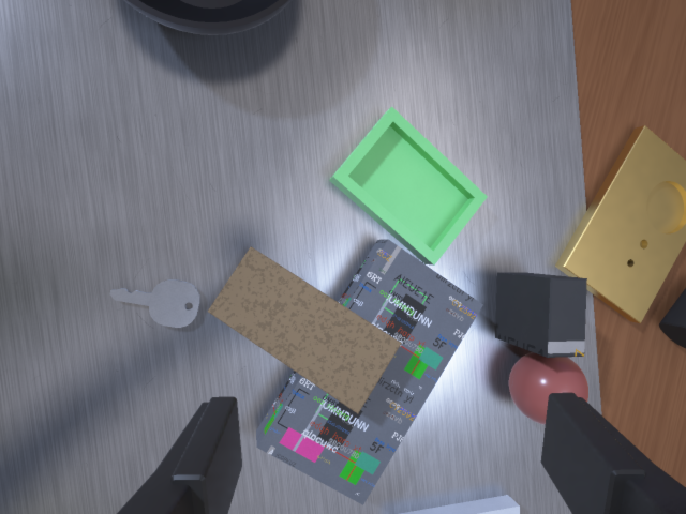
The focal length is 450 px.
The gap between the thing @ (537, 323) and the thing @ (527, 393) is 4 mm.
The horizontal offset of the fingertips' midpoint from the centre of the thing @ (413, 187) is 95 mm.
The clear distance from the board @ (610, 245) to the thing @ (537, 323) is 20 mm.
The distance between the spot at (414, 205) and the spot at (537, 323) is 93 mm.
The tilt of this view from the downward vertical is 12°.
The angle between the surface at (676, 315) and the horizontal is 88°.
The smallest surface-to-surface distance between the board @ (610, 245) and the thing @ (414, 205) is 69 mm.
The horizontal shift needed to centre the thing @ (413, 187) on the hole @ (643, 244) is 164 mm.
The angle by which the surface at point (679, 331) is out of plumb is 1°.
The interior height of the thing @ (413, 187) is 8 mm.
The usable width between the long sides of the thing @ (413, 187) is 40 mm.
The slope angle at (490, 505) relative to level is 88°.
